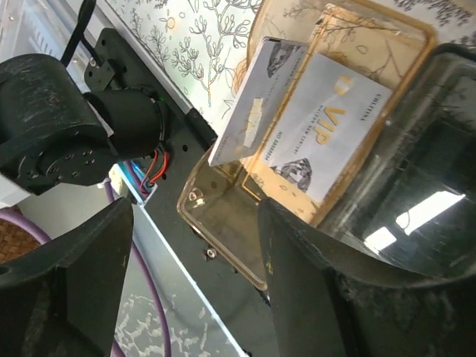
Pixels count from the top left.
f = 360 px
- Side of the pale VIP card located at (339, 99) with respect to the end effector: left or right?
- Right.
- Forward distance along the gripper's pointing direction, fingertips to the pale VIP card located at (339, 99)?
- 95 millimeters.
